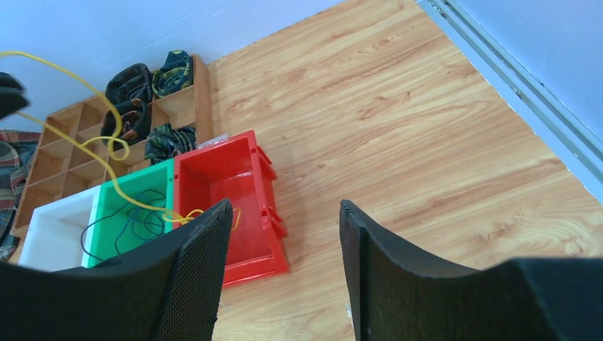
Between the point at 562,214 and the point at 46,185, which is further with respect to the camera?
the point at 46,185

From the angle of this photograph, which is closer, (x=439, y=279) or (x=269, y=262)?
(x=439, y=279)

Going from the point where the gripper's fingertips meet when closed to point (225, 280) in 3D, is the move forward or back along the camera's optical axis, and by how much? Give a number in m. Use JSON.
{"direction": "forward", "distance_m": 0.214}

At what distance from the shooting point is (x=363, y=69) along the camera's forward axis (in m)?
0.50

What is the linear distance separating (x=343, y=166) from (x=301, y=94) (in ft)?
0.53

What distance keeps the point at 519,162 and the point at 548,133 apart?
0.221 feet

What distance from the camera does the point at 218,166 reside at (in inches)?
17.53

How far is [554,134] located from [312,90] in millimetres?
341

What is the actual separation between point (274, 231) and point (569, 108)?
0.43m

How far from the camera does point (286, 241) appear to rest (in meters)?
0.40

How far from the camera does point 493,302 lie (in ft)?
0.13

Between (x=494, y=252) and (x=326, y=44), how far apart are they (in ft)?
1.39

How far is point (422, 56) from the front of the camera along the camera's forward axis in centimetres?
48.1

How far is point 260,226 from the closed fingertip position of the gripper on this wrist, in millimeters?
282

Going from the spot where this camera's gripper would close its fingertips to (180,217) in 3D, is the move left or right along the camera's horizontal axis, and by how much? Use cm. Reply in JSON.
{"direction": "left", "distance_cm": 13.9}

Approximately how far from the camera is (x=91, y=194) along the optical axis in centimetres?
43.7

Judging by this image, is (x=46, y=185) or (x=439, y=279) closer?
(x=439, y=279)

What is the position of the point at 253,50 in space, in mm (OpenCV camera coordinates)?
(-90, -236, 610)

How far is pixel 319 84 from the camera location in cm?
51.6

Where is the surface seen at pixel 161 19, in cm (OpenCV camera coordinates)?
(-24.5, -26.5, 53.9)

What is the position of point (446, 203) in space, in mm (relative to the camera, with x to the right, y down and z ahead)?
(178, 42, 366)

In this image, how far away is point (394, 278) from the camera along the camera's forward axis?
0.219ft

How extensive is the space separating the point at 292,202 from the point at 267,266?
0.333 feet

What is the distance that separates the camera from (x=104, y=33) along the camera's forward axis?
53.3 cm

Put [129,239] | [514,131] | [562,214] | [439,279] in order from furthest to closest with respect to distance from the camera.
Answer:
[129,239] > [514,131] > [562,214] > [439,279]

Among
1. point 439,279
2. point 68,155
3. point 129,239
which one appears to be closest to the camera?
point 439,279

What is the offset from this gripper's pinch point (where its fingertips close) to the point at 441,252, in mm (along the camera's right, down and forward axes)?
(167, 75, 193)
